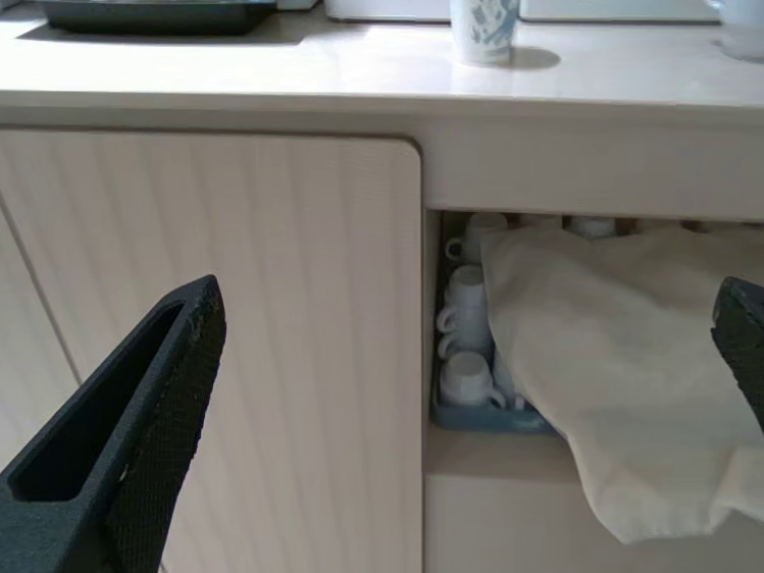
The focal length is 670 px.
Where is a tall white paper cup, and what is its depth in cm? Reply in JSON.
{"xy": [494, 22], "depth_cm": 58.2}
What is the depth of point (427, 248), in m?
0.65
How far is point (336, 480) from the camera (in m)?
0.85
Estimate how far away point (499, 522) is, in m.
0.89
